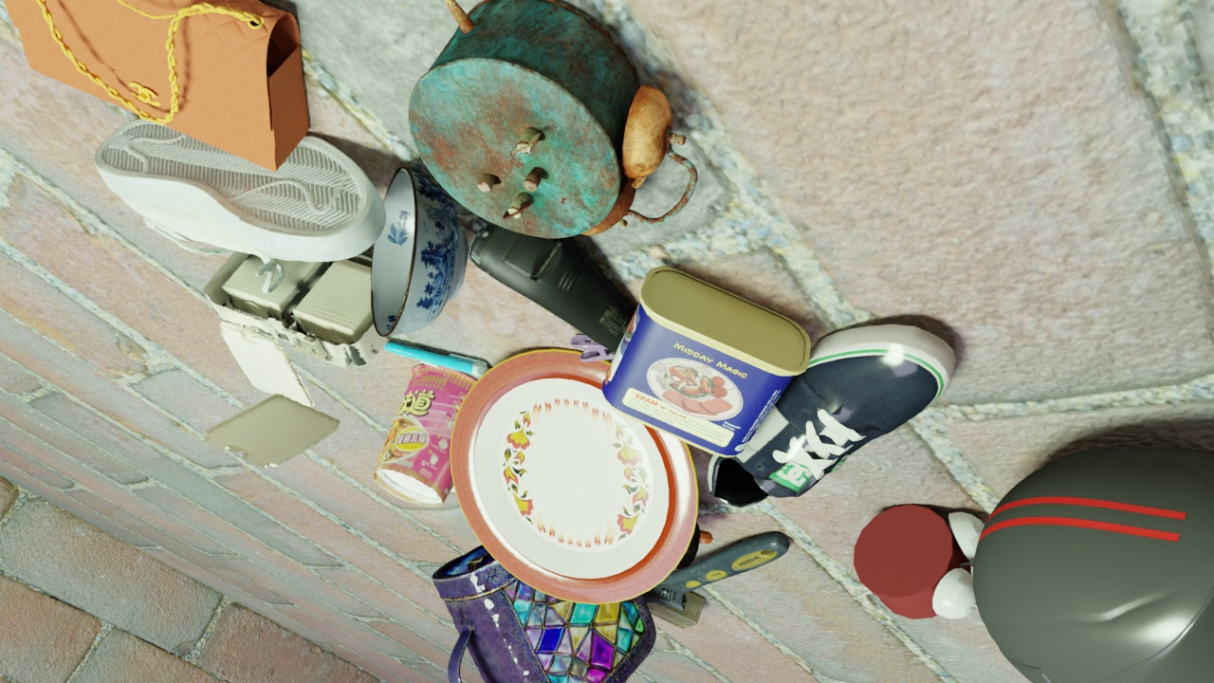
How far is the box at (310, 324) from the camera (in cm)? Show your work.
Opposite edges: (259, 256), (259, 467)
True size across the line of sight ≈ 16.0 cm
Size in pixels = 467 - 256 = 211 px
Focal length ≈ 870 px
Distance = focal length * true size / size in pixels = 870 * 16.0 / 211 = 66.0 cm
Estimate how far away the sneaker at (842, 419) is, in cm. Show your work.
Opposite edges: (710, 489), (934, 334)
True size across the line of sight ≈ 19.1 cm
Size in pixels = sqrt((934 - 710)^2 + (489 - 334)^2) = 272 px
Distance = focal length * true size / size in pixels = 870 * 19.1 / 272 = 61.1 cm
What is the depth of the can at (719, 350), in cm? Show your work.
Opposite edges: (640, 291), (808, 365)
True size across the line of sight ≈ 12.3 cm
Size in pixels = sqrt((808 - 640)^2 + (365 - 291)^2) = 184 px
Distance = focal length * true size / size in pixels = 870 * 12.3 / 184 = 58.2 cm
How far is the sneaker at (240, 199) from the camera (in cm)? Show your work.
Opposite edges: (102, 179), (382, 204)
True size across the line of sight ≈ 20.0 cm
Size in pixels = sqrt((382 - 102)^2 + (204 - 179)^2) = 281 px
Distance = focal length * true size / size in pixels = 870 * 20.0 / 281 = 61.9 cm
